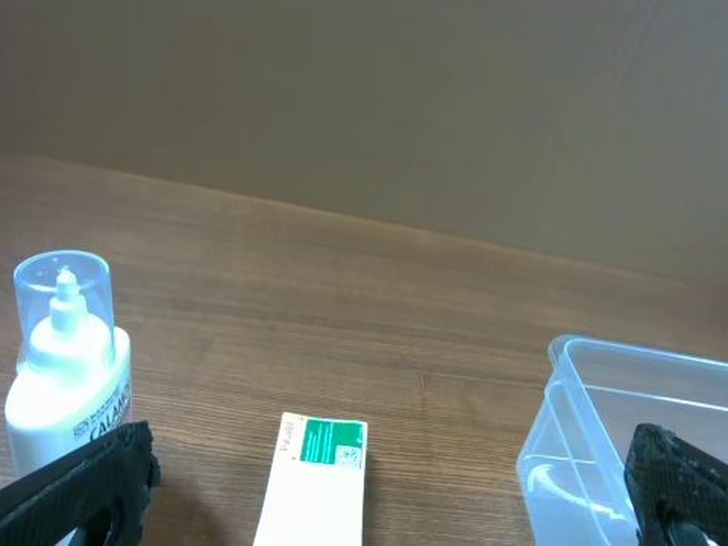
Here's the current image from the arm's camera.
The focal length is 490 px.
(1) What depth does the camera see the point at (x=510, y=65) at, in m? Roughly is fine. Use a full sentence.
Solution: The z-distance from the camera to the point at (x=510, y=65) is 0.51 meters.
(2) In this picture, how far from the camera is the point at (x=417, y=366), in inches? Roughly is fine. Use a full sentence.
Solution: From the viewpoint of this photo, the point at (x=417, y=366) is 15 inches away.
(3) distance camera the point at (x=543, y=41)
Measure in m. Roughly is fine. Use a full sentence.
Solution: The point at (x=543, y=41) is at a depth of 0.49 meters.
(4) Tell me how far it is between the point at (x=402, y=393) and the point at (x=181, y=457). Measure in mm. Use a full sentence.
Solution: A straight line from the point at (x=402, y=393) to the point at (x=181, y=457) would be 155 millimeters long.
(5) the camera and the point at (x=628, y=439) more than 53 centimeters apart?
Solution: Nope.
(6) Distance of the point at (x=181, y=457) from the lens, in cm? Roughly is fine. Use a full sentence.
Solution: The depth of the point at (x=181, y=457) is 28 centimeters.
